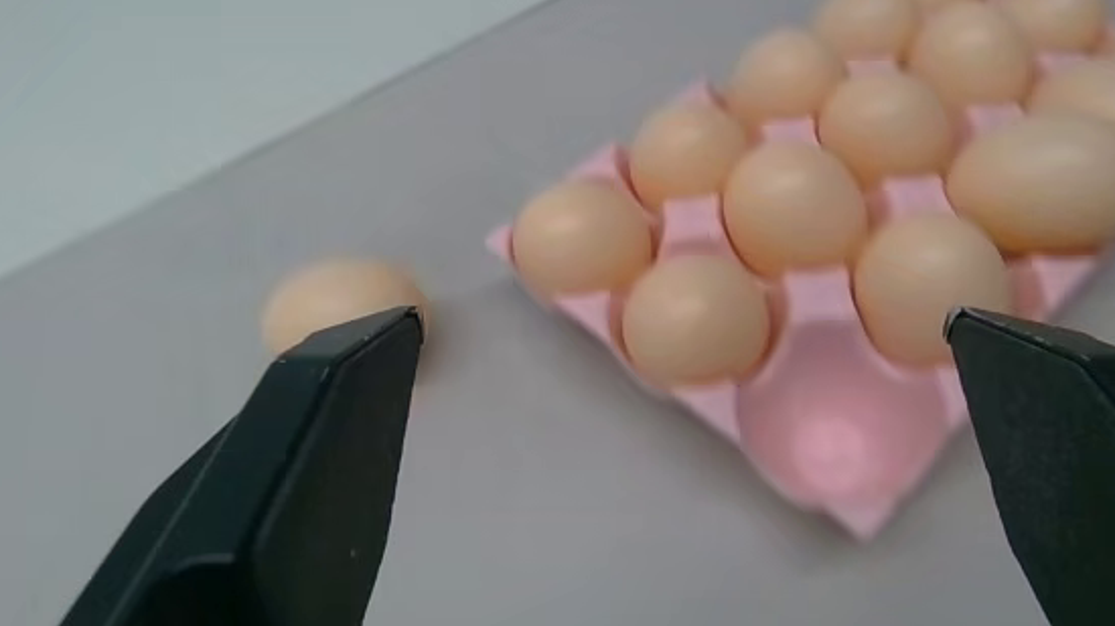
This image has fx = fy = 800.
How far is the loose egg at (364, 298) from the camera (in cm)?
21.7
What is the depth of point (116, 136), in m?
0.344
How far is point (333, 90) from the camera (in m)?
0.352
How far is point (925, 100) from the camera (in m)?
0.236
